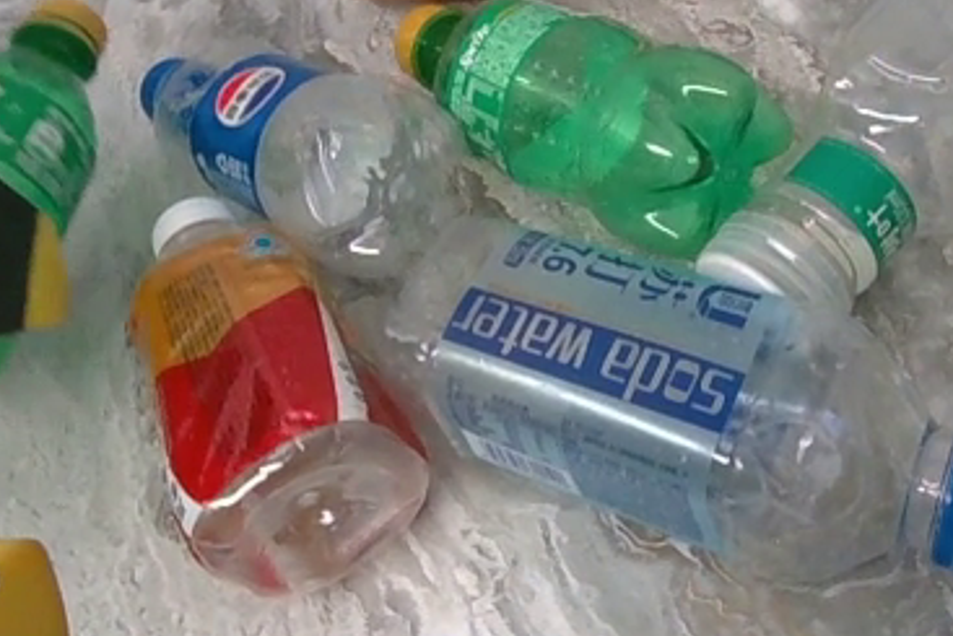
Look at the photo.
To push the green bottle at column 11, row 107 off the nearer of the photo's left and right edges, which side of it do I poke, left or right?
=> Right.
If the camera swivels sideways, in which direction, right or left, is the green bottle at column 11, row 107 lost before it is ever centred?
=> Right.
